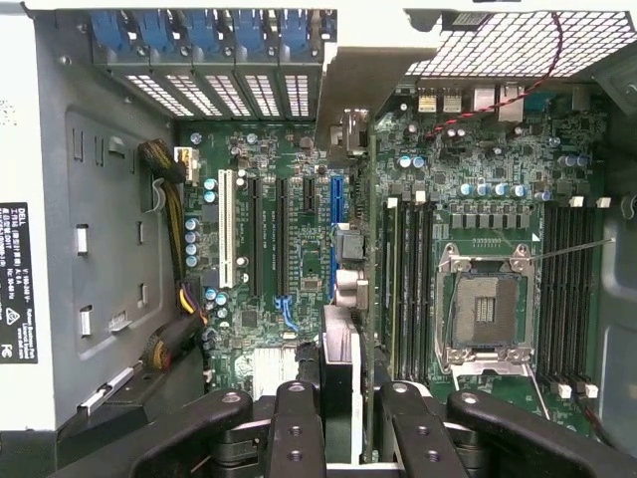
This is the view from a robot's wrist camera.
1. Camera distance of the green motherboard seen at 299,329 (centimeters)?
30.1 cm
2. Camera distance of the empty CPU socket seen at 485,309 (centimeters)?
30.2 cm
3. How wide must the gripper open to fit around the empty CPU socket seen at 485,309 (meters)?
0.050 m
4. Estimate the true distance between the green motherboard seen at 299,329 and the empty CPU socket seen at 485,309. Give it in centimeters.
14.5 cm
